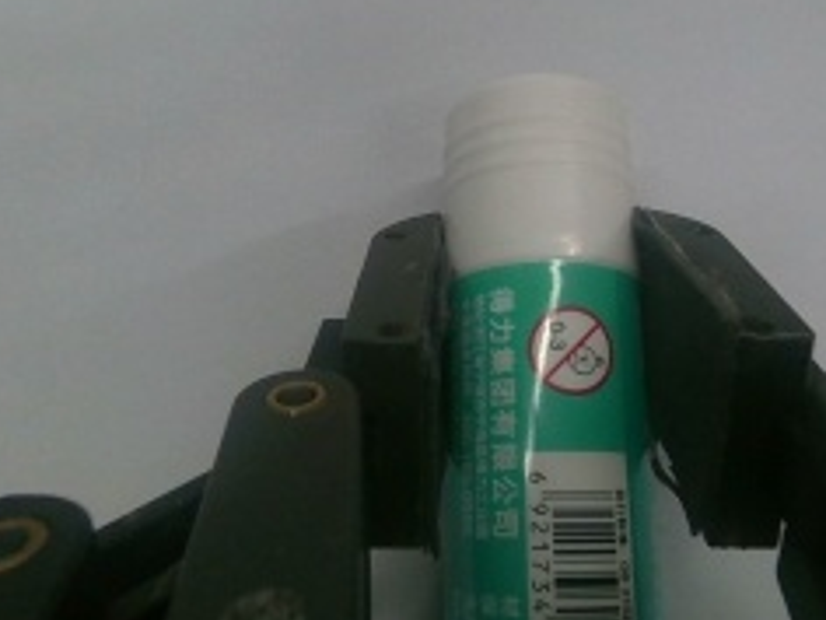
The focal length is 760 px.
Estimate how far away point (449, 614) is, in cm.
8.4
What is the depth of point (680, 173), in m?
0.12
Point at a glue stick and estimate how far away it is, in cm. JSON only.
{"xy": [547, 555], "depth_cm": 8.0}
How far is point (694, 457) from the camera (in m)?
0.08
